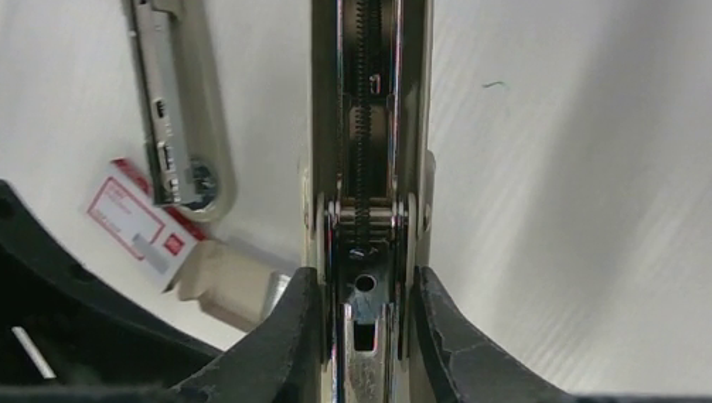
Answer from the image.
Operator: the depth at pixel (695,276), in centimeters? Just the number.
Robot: 25.4
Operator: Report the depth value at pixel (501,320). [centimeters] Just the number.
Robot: 28.7
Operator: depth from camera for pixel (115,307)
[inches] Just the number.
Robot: 8.3
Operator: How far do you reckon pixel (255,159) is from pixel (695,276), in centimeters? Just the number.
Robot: 21.3
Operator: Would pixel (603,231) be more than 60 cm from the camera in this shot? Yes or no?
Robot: no
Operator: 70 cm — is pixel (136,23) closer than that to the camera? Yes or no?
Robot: yes
